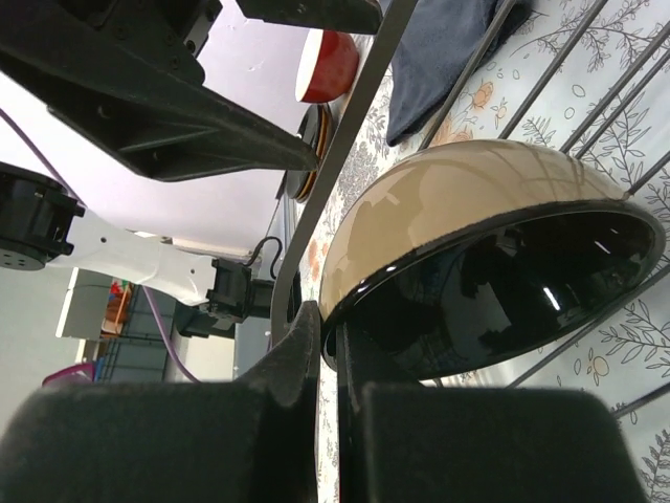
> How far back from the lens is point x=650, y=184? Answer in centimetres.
16.8 cm.
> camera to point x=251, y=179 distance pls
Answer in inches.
34.1 in.
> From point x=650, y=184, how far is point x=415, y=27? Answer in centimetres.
25.7 cm.
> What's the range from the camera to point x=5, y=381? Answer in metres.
2.248 m.
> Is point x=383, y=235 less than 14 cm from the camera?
Yes.
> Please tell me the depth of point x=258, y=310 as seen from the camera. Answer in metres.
0.644 m.
